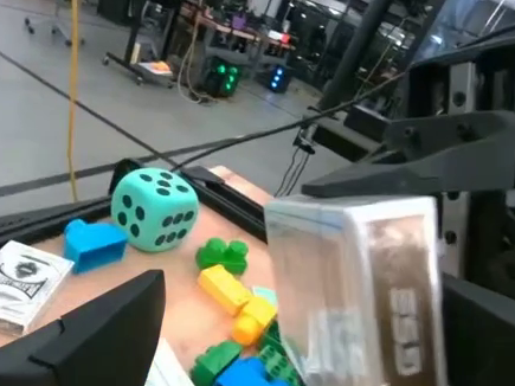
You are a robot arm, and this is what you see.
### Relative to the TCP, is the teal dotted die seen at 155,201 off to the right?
Nope

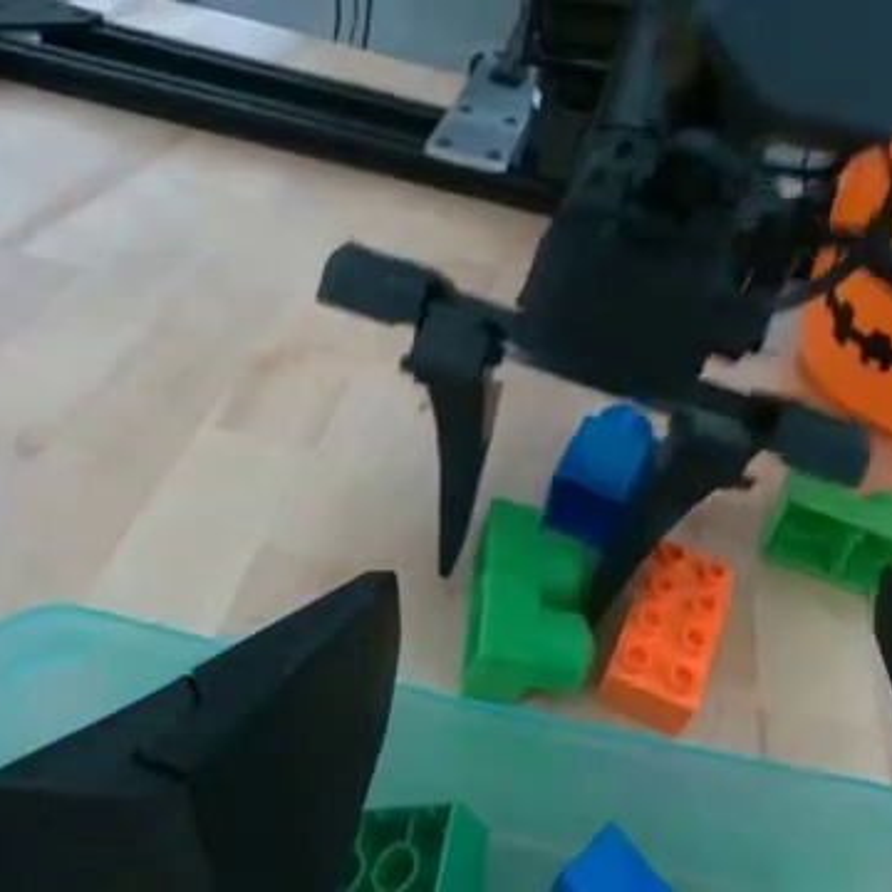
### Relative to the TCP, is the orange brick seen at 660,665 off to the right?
Yep

